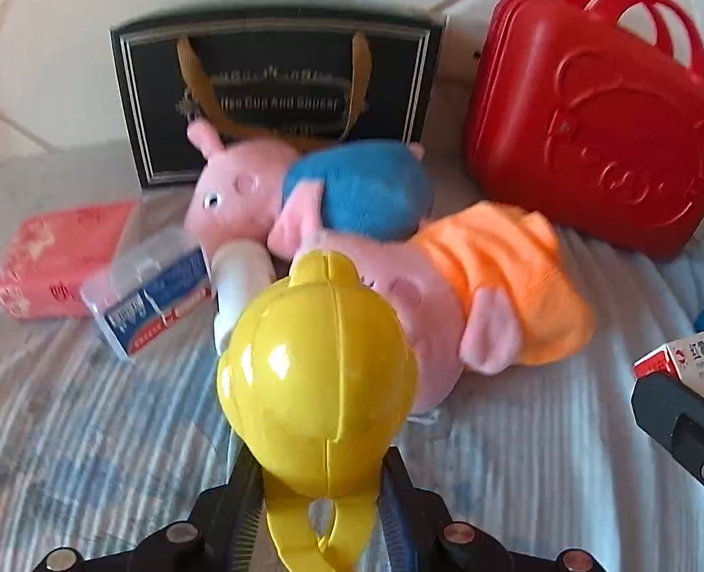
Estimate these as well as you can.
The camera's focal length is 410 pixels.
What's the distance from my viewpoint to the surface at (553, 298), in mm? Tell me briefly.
Looking through the camera, the surface at (553, 298) is about 224 millimeters away.
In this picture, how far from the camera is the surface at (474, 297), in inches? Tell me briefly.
Looking through the camera, the surface at (474, 297) is about 8.7 inches away.
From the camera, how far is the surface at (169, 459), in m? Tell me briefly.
The estimated depth of the surface at (169, 459) from the camera is 0.201 meters.
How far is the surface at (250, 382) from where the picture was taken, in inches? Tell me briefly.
The surface at (250, 382) lies at roughly 3.5 inches from the camera.
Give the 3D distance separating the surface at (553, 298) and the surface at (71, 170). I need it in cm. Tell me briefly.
The surface at (71, 170) lies at a distance from the surface at (553, 298) of about 52.3 centimeters.
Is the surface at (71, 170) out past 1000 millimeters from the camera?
nope
